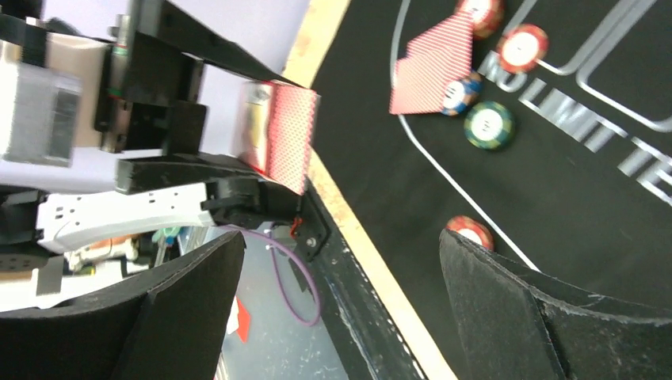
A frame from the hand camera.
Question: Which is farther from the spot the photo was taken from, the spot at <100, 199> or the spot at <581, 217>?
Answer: spot at <100, 199>

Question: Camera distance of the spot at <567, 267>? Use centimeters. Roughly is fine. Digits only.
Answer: 26

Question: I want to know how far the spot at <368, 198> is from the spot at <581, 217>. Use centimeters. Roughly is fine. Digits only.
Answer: 24

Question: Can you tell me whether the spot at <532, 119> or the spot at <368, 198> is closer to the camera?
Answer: spot at <532, 119>

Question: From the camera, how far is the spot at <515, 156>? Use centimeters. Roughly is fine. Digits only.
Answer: 29

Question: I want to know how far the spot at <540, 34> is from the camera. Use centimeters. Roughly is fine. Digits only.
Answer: 28

